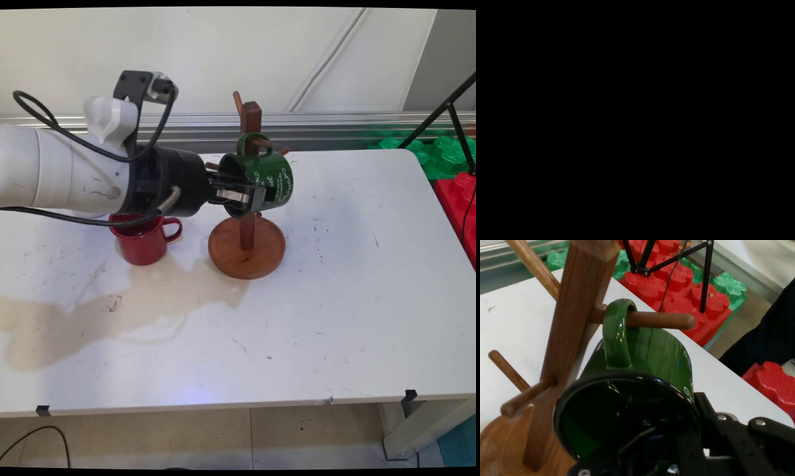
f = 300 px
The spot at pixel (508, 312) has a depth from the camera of 54.6 centimeters.
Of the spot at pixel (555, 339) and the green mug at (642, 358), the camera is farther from the spot at pixel (555, 339).
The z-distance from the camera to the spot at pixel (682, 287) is 95.7 centimeters.
